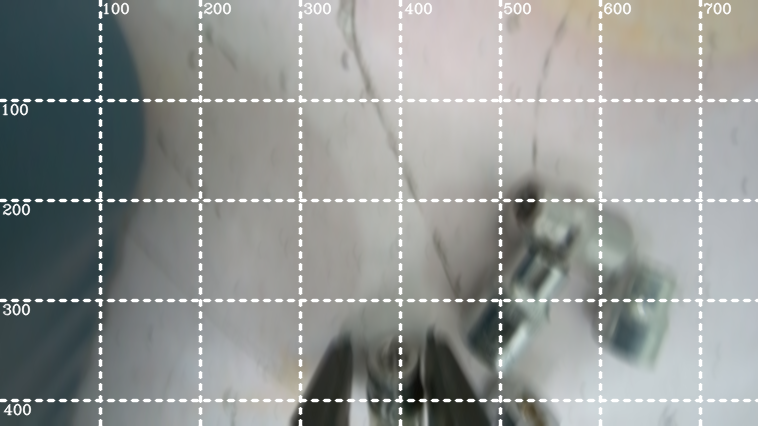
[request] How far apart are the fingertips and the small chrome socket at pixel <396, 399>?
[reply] 0.010 metres.
